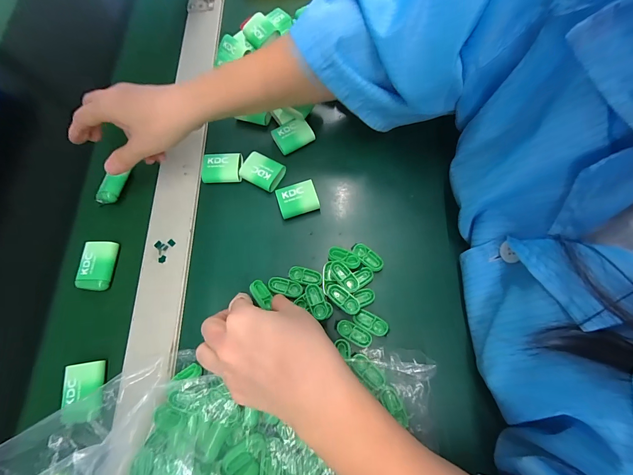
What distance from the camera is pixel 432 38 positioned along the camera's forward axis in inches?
8.64

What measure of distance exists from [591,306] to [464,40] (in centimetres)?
19.5

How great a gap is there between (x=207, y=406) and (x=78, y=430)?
0.102 metres

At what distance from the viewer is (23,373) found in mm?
397

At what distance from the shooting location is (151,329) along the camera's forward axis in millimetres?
290

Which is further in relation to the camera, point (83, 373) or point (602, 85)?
point (83, 373)

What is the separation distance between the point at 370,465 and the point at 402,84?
0.279 meters

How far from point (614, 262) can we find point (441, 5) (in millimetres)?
204

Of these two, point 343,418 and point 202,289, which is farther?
point 202,289

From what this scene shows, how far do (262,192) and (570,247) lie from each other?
27.7cm

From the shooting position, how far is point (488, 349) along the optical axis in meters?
0.230

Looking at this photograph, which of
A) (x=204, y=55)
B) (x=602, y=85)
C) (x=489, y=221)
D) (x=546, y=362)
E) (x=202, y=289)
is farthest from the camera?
(x=204, y=55)

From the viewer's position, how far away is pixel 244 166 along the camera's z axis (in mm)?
330

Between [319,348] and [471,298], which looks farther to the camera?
[471,298]

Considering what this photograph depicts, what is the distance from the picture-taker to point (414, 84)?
245 millimetres

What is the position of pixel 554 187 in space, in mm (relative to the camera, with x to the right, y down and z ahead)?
(179, -38, 218)

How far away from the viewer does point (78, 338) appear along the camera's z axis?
31.8 centimetres

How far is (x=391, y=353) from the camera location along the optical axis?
268mm

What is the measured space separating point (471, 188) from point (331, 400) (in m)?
0.220

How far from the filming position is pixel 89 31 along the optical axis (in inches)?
41.83

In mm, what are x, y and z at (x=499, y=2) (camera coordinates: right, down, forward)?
(119, -153, 191)

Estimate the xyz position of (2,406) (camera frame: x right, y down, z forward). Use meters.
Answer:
(-0.393, 0.211, 0.371)

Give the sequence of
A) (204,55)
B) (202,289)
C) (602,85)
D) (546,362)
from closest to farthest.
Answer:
(602,85), (546,362), (202,289), (204,55)
